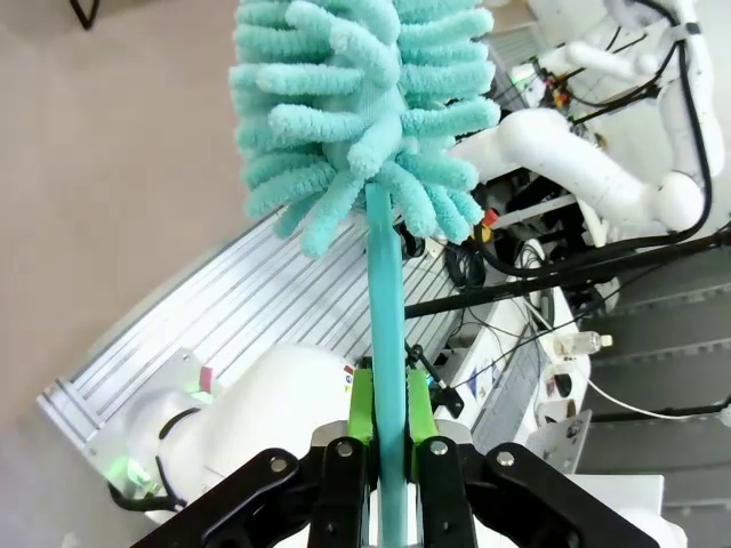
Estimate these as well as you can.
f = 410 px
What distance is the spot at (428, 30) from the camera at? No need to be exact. Roughly 0.10 meters.
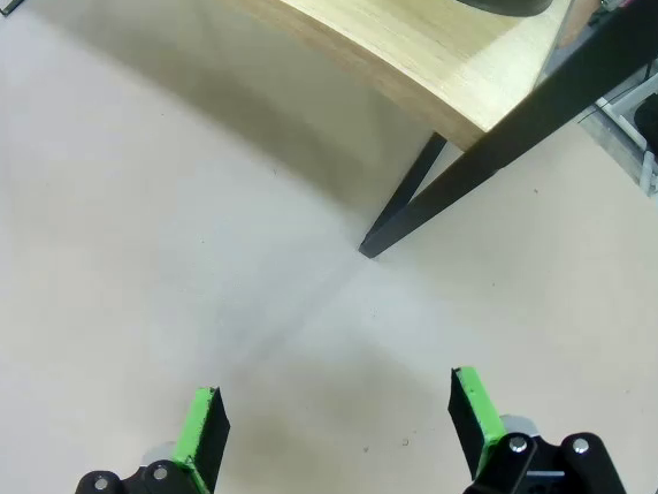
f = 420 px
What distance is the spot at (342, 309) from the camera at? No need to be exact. Roughly 0.25 meters.
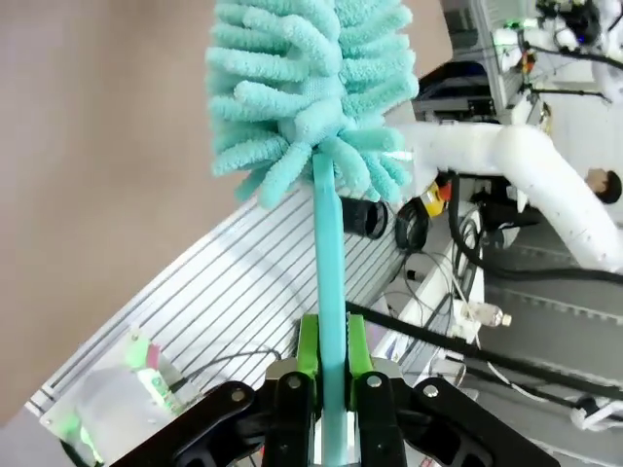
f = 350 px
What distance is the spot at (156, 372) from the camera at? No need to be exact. Roughly 0.50 meters.
